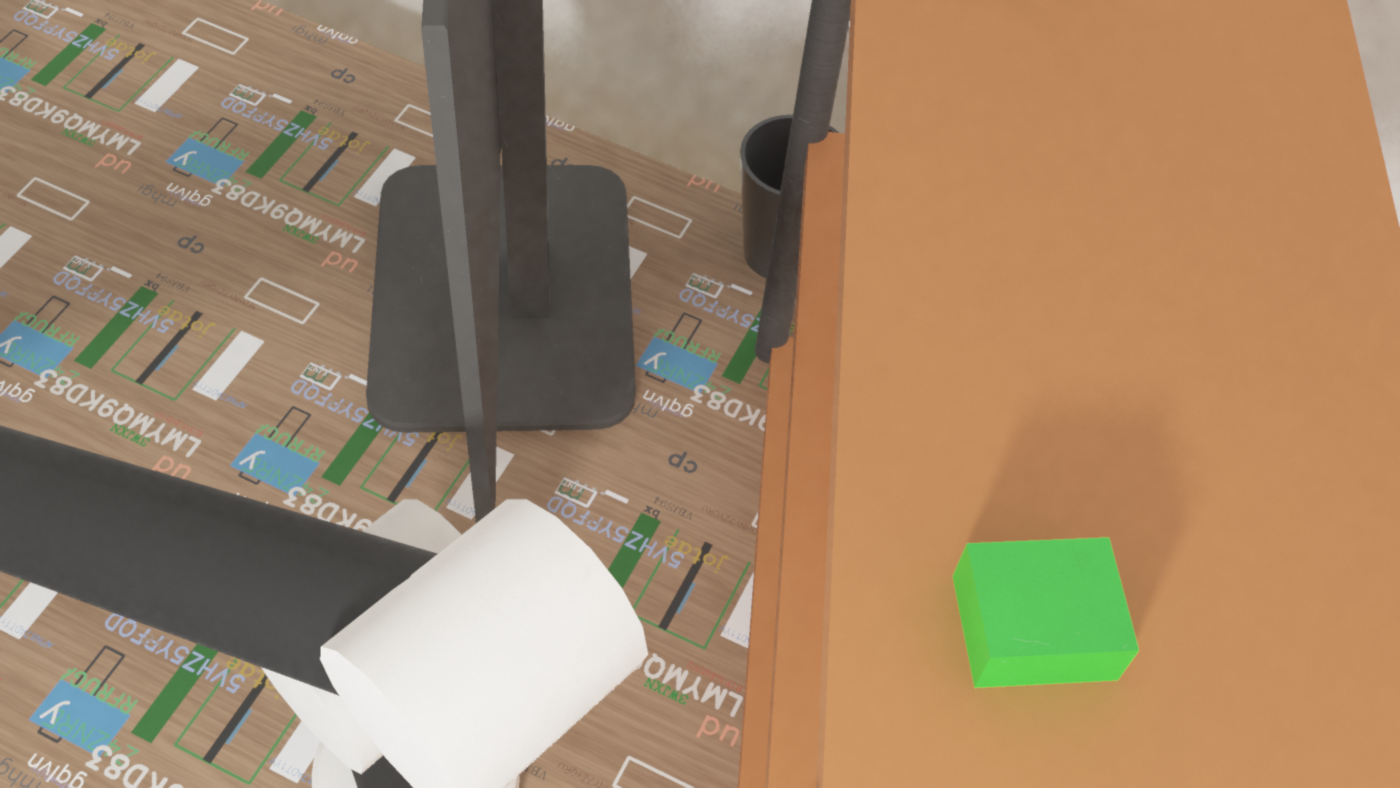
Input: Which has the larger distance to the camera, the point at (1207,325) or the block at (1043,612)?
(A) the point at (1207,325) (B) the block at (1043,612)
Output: A
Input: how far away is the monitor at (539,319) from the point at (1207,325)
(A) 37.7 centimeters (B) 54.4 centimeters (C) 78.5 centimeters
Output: B
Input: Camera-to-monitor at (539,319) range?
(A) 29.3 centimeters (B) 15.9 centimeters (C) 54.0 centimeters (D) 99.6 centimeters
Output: D
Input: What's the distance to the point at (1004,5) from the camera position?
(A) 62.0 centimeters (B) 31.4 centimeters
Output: A
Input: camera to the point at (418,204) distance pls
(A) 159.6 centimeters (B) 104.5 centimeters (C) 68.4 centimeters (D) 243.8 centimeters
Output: B
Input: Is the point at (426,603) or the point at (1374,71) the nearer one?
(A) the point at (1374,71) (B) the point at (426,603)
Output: B
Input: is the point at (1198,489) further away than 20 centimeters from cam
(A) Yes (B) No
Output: A
